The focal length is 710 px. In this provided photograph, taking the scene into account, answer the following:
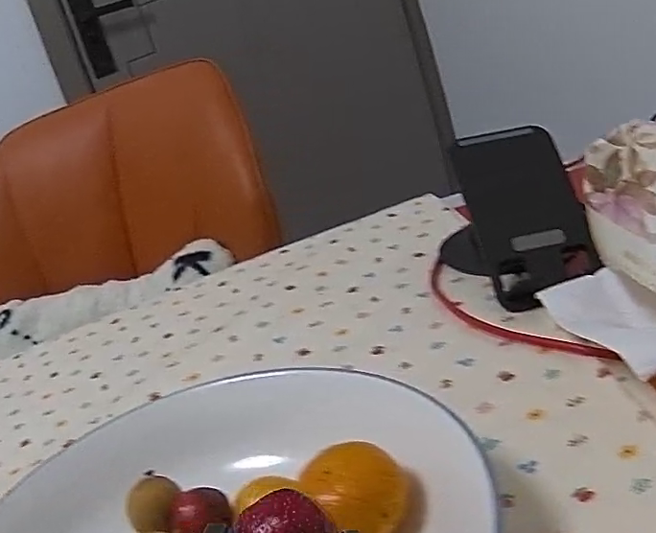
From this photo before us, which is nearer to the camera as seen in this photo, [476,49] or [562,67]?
[562,67]

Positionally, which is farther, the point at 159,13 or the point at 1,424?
the point at 159,13

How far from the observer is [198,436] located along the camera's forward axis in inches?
11.62

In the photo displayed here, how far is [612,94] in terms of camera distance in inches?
42.71

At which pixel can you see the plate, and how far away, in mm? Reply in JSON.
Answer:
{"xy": [97, 469], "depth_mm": 287}

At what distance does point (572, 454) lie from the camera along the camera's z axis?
0.836 ft

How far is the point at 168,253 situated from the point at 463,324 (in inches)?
20.94

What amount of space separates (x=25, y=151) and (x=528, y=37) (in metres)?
0.913

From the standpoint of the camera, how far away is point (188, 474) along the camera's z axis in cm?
28.8

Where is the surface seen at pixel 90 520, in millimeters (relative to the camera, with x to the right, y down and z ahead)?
(-99, 104, 274)

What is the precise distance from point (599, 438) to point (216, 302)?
311 millimetres

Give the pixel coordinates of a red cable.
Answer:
(509, 334)

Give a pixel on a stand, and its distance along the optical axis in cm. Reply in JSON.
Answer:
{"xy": [524, 210], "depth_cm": 39.5}

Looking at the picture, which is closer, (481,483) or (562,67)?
(481,483)

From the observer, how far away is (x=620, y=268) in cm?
30.9

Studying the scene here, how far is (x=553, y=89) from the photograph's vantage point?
1257mm

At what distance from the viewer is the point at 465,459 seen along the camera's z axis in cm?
21.8

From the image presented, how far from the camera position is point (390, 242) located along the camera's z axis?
1.681ft

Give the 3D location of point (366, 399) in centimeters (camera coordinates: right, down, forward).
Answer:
(1.5, 5.0, 26.8)

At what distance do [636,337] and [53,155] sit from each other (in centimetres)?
78.6
